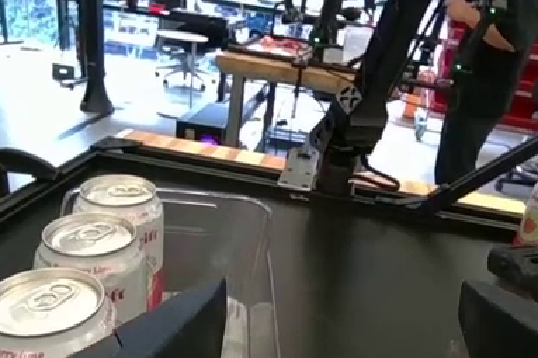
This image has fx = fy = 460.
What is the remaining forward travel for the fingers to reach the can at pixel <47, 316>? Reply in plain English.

The fingertips would come level with the can at pixel <47, 316> after a forward move of 9.1cm.

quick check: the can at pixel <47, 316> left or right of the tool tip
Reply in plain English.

To grasp the can at pixel <47, 316>, the jaws have to slide left.

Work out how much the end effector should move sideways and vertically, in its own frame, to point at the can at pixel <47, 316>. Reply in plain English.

To center the can at pixel <47, 316> on the tool axis, the gripper moves 13.3cm to the left and 6.1cm down.

